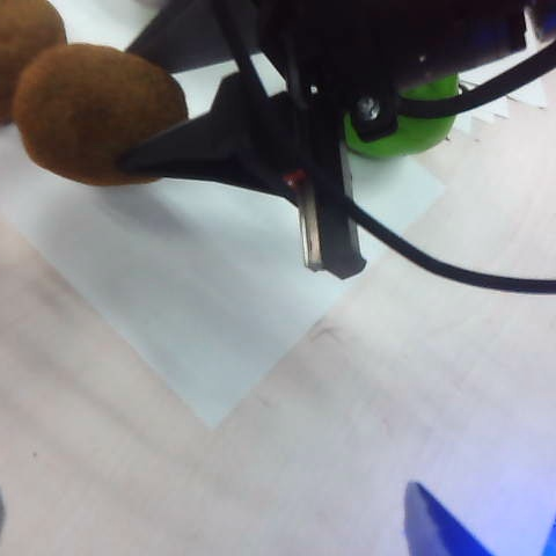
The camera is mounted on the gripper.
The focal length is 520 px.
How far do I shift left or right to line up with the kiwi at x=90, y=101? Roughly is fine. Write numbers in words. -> Five centimetres left
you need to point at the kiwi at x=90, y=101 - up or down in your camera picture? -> Up
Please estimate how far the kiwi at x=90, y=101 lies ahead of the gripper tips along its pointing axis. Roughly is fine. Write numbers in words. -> Fourteen centimetres
